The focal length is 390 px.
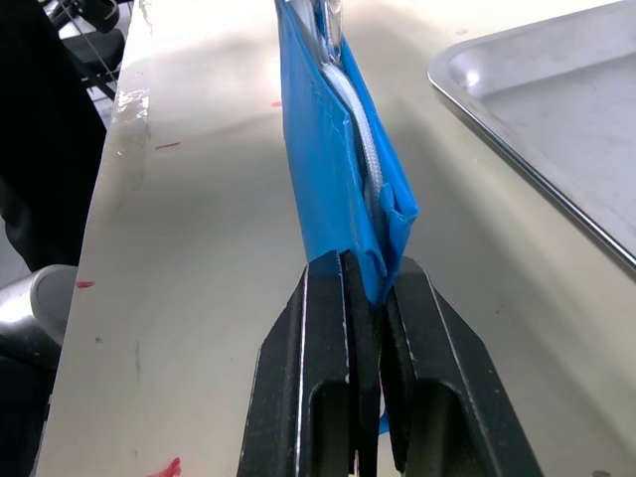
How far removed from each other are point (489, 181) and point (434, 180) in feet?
0.083

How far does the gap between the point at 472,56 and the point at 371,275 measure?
0.220m

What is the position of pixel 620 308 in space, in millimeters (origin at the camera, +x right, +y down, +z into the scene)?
(105, 25, 134)

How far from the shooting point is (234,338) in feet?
0.488

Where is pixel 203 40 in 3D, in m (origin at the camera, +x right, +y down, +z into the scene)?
(-0.117, -0.199, 0.393)

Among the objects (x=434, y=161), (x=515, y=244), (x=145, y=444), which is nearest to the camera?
(x=145, y=444)

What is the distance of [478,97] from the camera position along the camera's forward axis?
0.756ft

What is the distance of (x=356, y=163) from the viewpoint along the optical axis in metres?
0.086

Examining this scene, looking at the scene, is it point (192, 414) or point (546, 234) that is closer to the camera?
point (192, 414)

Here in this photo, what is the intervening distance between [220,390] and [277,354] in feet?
0.281

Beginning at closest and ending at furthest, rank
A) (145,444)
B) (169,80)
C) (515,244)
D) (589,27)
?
(145,444)
(515,244)
(589,27)
(169,80)

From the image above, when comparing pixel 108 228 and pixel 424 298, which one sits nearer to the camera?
pixel 424 298

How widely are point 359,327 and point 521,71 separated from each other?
0.245 m

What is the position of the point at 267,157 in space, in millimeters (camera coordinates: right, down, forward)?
(-29, -45, 227)

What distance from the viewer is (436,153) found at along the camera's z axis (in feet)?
0.676

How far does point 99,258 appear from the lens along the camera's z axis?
190mm

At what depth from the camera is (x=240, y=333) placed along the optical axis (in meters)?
0.150

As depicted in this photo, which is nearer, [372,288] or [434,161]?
[372,288]

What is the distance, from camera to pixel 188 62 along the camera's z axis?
358mm

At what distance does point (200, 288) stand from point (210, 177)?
7.9 centimetres

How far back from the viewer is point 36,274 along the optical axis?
33.5cm

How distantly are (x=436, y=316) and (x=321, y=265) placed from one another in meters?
0.025

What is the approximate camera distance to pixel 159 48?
0.398m
